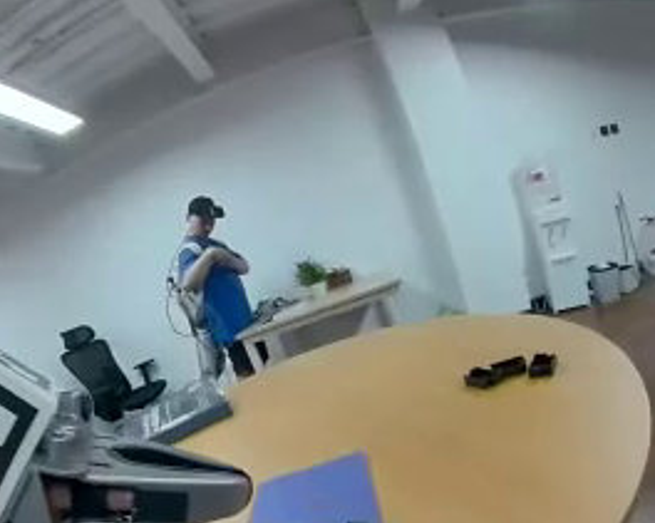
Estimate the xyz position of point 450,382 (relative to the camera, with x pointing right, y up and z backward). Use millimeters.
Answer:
(199, -192, -563)

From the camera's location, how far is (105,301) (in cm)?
314.5

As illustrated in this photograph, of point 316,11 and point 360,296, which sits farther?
point 316,11

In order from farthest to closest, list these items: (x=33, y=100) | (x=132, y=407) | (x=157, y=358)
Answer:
(x=157, y=358) > (x=132, y=407) > (x=33, y=100)

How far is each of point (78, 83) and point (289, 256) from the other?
2231 mm

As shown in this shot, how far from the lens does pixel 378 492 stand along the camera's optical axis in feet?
1.15

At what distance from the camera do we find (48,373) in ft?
10.47

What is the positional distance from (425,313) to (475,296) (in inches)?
17.87

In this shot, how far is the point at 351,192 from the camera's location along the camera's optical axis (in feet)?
10.01

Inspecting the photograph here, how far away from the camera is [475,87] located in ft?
9.90

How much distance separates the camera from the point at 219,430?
0.71 metres

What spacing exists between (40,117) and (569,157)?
12.867 ft

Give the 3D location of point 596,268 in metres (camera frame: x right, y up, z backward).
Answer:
(2.168, 0.019, -2.656)

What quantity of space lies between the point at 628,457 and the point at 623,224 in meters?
3.66

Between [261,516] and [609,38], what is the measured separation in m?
4.48

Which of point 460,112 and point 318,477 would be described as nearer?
point 318,477

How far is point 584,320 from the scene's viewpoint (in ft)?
7.90

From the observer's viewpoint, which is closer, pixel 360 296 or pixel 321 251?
pixel 360 296

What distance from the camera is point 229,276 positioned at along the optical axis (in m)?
2.38

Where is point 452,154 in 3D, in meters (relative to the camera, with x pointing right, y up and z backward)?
(0.939, 0.834, -2.803)

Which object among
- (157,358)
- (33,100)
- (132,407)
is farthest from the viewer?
(157,358)

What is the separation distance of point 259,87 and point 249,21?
57.7 centimetres

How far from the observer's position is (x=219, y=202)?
3079 millimetres
